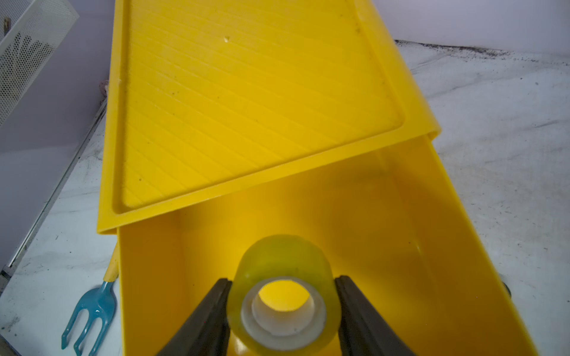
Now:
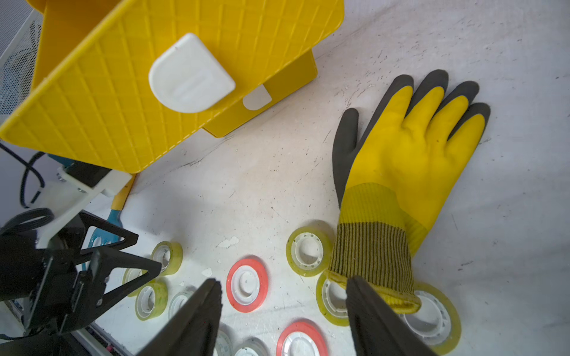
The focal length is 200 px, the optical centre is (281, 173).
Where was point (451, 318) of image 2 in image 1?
out of view
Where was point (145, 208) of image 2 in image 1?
hidden
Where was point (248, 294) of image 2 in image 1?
out of view
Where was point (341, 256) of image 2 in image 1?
out of view
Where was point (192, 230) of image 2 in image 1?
hidden
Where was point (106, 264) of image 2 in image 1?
out of view
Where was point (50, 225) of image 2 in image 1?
out of view
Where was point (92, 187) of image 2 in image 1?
moved
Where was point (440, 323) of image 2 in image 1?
out of view
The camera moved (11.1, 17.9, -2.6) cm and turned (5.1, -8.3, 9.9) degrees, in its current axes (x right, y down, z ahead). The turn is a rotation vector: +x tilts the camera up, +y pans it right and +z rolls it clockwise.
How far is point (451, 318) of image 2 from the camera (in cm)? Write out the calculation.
Same point in image 1: out of view, so can't triangulate
Estimated depth ≈ 15.7 cm
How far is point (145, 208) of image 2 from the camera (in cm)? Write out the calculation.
Same point in image 1: hidden, so can't triangulate
Estimated depth ≈ 36.4 cm
